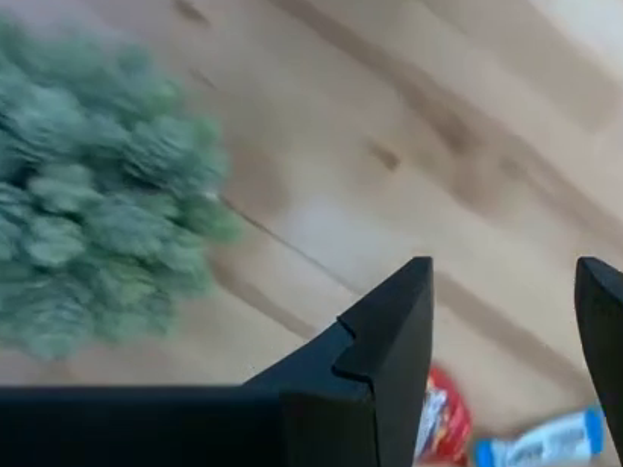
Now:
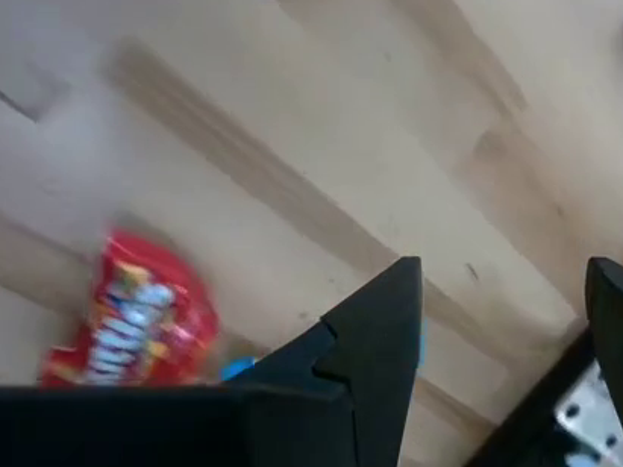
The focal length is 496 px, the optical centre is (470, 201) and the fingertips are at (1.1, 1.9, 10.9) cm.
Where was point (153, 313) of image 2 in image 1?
[437, 409]
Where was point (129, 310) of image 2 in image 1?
[425, 407]
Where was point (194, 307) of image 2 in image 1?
[458, 405]
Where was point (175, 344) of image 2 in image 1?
[449, 429]
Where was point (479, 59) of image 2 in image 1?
[610, 227]
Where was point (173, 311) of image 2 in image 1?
[447, 408]
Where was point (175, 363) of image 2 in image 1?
[448, 441]
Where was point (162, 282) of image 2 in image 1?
[441, 390]
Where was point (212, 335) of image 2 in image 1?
[467, 423]
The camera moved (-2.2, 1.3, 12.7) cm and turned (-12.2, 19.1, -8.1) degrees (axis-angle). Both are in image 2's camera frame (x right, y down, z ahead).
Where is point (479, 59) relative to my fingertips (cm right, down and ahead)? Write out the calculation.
Match in image 1: (610, 227)
Lens distortion: small
With the camera's turn undone = (610, 227) rotated by (12.2, -19.1, 8.1) degrees = (444, 128)
Disparity in y = 128 - 59 = 69 px
Pixels from centre = 128 - 201 = -73 px
Depth = (focal length * move down - pixels from centre * move ahead) / disparity = (496 * 1.3 - (-73) * 12.7) / 69 = (644.8 - (-927.1)) / 69 = 1571.9 / 69 = 22.8 cm
Right of the camera = (x - centre x) * depth / focal length = (479 - 470) * 22.8 / 496 = 0.4 cm
Down from the camera = (y - centre y) * depth / focal length = (59 - 201) * 22.8 / 496 = -6.5 cm
Offset = (right, down, depth) - fingertips = (0.4, -6.5, 22.8) - (1.1, 1.9, 10.9) = (-0.7, -8.4, 11.9) cm
Would the fingertips close on that exact spot? no
